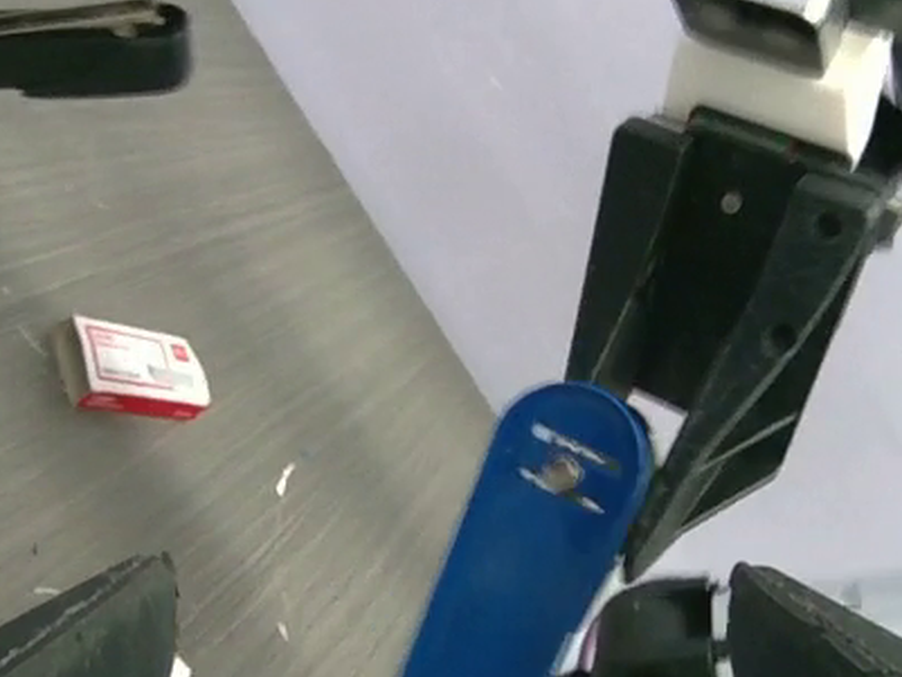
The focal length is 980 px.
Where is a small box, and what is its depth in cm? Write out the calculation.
Location: (131, 367)
Edges: (56, 358), (205, 378)
Size in the image = √((205 − 56)² + (378 − 358)²) = 150 px
True size ≈ 6.9 cm
Distance = focal length × true size ÷ size in the image = 980 × 6.9 ÷ 150 = 45.1 cm
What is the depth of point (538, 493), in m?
0.232
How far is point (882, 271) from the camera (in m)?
0.685
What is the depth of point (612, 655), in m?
0.479
